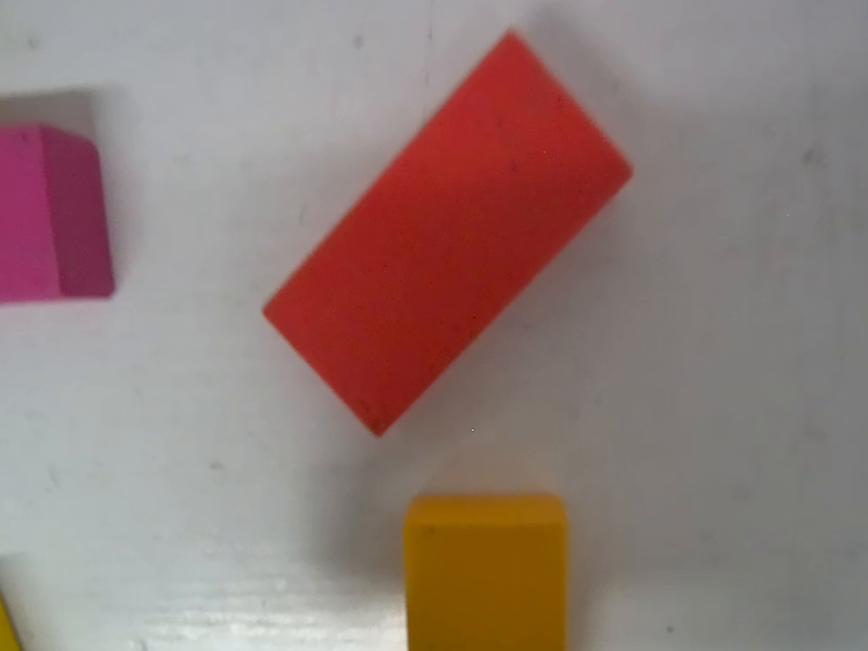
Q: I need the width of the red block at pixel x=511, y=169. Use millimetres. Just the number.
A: 28
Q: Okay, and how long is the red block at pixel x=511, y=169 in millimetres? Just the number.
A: 58
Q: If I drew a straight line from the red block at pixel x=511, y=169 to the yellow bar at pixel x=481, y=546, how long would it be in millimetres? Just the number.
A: 59
